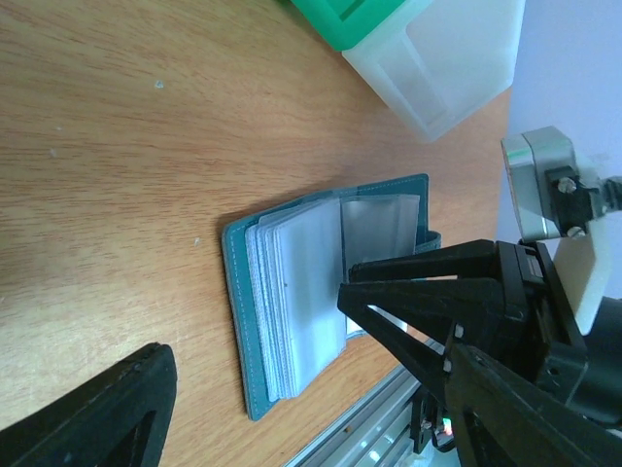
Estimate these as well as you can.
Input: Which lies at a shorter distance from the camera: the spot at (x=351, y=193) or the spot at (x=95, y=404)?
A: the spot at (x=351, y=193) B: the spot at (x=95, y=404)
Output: B
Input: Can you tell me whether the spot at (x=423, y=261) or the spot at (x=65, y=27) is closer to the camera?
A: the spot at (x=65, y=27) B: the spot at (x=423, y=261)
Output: A
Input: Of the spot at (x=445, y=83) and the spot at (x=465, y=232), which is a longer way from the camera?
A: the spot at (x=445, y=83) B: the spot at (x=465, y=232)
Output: B
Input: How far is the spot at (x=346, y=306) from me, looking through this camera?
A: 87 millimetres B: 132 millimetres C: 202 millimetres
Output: C
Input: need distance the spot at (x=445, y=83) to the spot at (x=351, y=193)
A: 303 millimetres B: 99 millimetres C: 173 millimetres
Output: B
